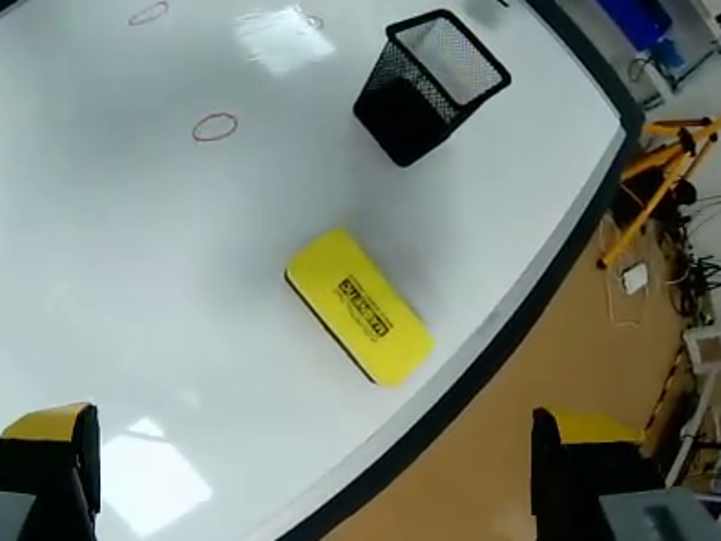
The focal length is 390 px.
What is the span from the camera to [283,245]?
0.271 meters

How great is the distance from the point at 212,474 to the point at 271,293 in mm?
136

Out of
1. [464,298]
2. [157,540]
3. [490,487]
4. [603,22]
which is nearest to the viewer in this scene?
[157,540]

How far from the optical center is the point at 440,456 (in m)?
1.110

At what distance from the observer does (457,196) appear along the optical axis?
1.073 feet

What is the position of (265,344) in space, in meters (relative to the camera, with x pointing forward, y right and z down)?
(0.254, -0.064, 0.051)

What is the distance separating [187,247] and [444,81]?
0.238 meters

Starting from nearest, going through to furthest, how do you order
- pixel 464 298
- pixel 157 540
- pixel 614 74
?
pixel 157 540 → pixel 464 298 → pixel 614 74

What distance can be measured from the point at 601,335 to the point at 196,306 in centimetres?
168.9

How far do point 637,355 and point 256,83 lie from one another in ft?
6.562

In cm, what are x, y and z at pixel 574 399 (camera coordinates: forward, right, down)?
(132.3, 87.1, 52.3)

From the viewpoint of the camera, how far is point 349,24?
334 millimetres

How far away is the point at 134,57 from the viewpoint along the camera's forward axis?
0.257m

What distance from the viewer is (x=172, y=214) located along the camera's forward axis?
9.79 inches

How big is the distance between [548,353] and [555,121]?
1.139 m

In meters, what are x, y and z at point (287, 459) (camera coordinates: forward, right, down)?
(0.243, -0.048, 0.133)

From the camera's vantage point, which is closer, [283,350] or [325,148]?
[283,350]

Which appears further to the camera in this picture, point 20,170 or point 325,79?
point 325,79

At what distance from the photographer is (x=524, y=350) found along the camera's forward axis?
4.200 feet

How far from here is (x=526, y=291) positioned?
0.334 m

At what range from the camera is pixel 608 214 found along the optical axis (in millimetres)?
1587

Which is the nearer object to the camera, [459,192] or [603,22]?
[459,192]

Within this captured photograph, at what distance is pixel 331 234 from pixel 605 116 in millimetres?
477
